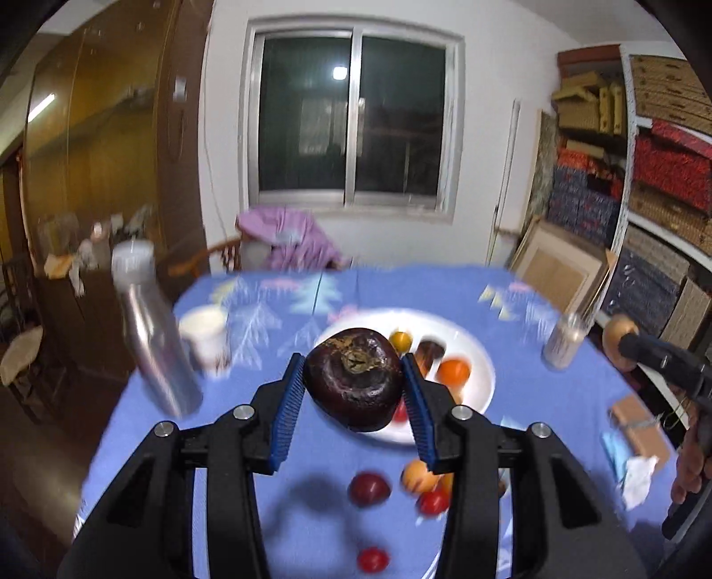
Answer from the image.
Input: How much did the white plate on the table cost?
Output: The photo doesn't show its price.
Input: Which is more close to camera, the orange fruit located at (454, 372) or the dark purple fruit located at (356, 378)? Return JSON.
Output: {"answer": "dark purple fruit"}
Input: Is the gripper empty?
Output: No, it's holding a dark round fruit.
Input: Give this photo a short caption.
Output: Gripper holding a dark fruit over a table
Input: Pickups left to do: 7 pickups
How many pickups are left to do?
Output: 7 pickups
